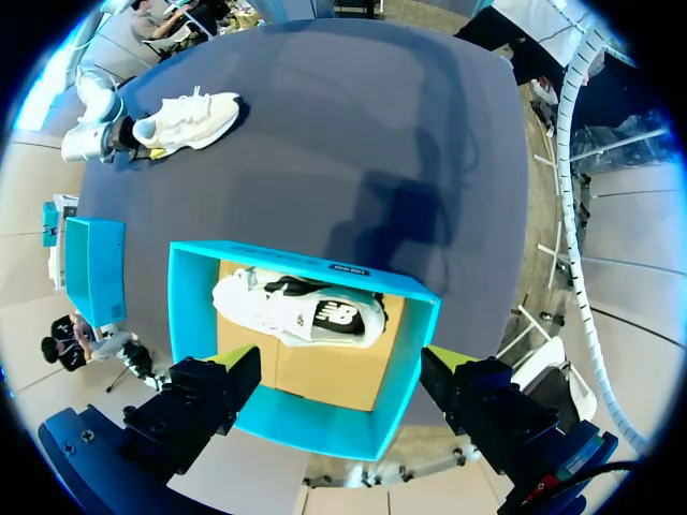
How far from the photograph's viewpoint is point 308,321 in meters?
0.28

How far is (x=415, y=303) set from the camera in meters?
0.32

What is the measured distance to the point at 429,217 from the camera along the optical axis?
0.37m

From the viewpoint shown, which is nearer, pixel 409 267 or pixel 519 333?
pixel 409 267

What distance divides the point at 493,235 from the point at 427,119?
25.4cm

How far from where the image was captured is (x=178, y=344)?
29.1cm

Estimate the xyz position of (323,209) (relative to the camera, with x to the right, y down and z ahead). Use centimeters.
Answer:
(-3.1, -9.1, 38.1)

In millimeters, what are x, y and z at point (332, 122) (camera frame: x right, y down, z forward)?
(-18, -261, 366)

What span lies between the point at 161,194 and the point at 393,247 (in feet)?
1.80

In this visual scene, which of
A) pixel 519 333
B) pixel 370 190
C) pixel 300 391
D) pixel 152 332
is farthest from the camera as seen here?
pixel 519 333

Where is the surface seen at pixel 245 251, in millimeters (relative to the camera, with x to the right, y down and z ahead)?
(-137, -16, 304)

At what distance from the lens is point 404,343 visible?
32.8 cm

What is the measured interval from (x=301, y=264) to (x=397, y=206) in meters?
0.20

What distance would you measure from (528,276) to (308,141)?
1.47 metres

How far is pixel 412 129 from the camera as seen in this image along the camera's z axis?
355 millimetres

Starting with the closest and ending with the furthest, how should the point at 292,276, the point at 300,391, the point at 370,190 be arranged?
the point at 292,276, the point at 370,190, the point at 300,391

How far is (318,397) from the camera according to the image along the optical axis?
40.7 cm

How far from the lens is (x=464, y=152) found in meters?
0.35

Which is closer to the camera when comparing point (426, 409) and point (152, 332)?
point (426, 409)

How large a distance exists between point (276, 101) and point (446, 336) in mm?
578

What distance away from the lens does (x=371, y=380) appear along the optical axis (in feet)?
1.30

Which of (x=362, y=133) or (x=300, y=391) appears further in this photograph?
(x=300, y=391)

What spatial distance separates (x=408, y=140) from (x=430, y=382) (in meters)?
0.39
